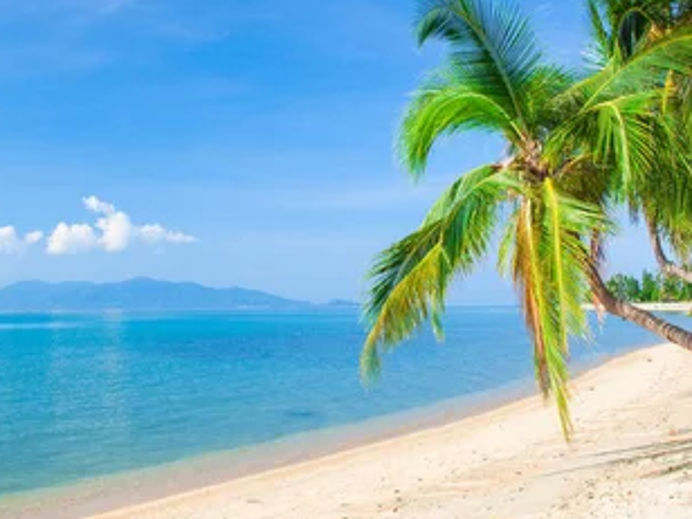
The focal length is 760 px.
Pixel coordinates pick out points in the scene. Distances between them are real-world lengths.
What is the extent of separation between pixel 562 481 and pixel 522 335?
68.3 m

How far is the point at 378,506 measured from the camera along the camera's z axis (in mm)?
10026

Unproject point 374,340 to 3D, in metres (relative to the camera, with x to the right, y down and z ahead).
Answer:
(0.26, 0.77, 7.48)

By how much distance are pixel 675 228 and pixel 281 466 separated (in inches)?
389

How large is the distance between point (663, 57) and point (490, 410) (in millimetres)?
16589

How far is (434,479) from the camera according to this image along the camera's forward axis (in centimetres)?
1161

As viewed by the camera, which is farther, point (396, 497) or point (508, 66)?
point (396, 497)

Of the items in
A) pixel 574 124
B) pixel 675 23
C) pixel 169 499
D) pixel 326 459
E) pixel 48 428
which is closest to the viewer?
pixel 574 124

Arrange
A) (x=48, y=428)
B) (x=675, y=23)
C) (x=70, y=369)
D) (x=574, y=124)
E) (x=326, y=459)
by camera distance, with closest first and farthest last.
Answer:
(x=574, y=124) < (x=675, y=23) < (x=326, y=459) < (x=48, y=428) < (x=70, y=369)

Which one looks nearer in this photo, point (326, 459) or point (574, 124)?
point (574, 124)

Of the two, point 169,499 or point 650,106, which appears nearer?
point 650,106

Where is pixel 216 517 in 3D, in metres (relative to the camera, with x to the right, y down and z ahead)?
(-1.83, 3.59, 10.72)

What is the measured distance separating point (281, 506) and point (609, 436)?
5.50 metres

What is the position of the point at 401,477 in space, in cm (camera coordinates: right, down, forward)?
(82, 337, 1219)

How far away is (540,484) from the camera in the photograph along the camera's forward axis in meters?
9.66

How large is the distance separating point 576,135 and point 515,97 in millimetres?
725

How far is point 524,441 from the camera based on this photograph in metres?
14.3

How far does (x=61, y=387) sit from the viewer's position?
31844 mm

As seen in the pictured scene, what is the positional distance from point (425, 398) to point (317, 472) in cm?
1284

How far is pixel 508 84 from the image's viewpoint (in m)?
7.47

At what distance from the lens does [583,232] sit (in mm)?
6924

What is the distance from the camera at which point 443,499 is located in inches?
388

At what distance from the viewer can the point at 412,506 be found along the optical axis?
9.68 m
